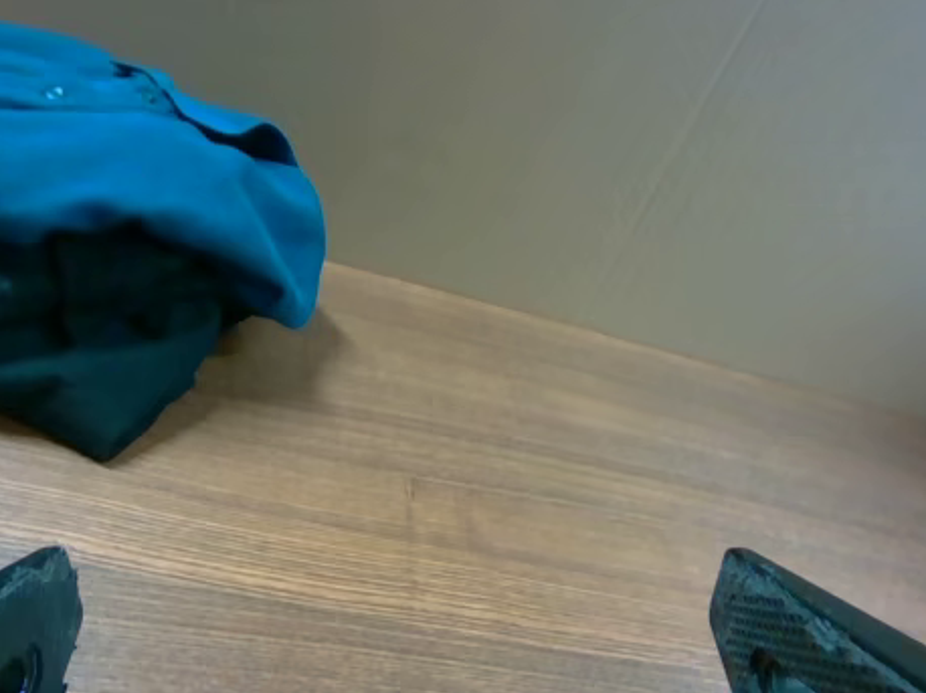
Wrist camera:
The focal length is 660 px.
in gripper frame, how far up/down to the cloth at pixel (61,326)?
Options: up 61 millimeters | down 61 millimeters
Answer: down 61 millimeters
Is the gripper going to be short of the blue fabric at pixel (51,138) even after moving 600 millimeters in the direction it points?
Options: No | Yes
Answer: No
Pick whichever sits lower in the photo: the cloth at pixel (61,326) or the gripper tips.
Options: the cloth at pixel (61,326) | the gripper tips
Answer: the gripper tips
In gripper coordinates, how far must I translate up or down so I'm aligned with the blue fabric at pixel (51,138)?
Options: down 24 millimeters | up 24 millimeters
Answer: up 24 millimeters
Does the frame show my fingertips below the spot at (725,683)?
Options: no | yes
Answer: no
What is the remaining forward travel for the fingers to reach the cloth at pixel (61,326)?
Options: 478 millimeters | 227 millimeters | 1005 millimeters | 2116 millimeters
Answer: 227 millimeters
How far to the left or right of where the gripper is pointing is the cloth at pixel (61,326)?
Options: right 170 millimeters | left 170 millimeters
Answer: left 170 millimeters
